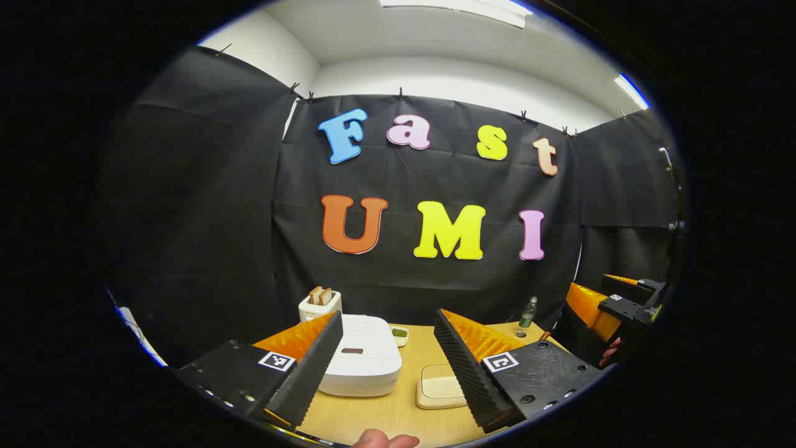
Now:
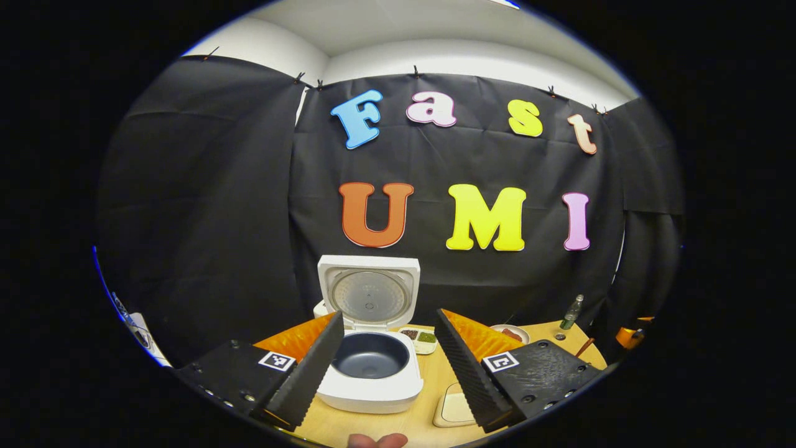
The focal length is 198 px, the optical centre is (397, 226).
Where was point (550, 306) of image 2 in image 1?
[511, 309]
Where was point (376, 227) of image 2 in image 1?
[353, 235]
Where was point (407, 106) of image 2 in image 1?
[388, 128]
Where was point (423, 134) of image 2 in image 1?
[399, 155]
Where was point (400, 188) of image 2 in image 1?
[375, 203]
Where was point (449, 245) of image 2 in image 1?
[416, 253]
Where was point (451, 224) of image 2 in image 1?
[418, 235]
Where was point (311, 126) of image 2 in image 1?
[299, 137]
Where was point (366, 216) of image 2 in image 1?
[344, 225]
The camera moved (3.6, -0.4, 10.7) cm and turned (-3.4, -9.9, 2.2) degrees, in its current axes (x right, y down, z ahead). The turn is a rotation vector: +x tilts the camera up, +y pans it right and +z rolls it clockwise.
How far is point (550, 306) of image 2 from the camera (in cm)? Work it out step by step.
Same point in image 1: (511, 309)
Lens distortion: too large to triangulate
Depth by eye ~ 64.6 cm
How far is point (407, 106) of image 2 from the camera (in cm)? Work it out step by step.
Same point in image 1: (388, 128)
Lens distortion: too large to triangulate
Depth by eye ~ 72.7 cm
